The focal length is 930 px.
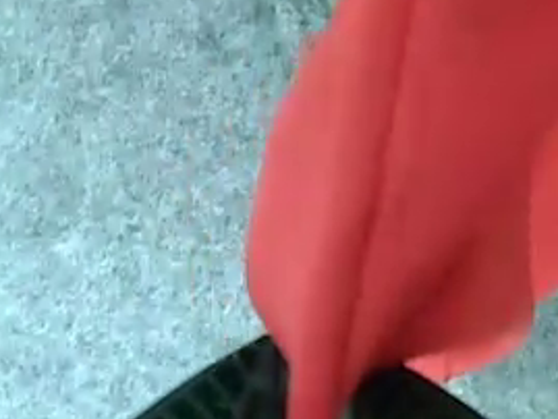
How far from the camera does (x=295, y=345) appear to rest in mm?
130

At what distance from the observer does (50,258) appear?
0.220m

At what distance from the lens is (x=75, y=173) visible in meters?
0.212

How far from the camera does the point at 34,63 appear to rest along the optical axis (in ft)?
0.670

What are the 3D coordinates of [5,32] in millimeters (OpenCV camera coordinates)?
(-57, -37, 203)

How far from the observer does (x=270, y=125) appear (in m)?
0.202

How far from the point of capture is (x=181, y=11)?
196 millimetres

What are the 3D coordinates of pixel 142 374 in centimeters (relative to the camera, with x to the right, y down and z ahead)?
(-3.2, 3.9, 22.7)

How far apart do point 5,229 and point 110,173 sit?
0.095ft

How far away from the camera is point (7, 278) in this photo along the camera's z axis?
0.223m

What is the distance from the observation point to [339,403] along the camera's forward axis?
12.9 cm

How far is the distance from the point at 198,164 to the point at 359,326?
3.39 inches

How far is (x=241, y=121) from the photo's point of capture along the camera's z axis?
202 mm

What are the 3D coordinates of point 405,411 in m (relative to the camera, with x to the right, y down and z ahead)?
(0.016, 0.025, 0.117)
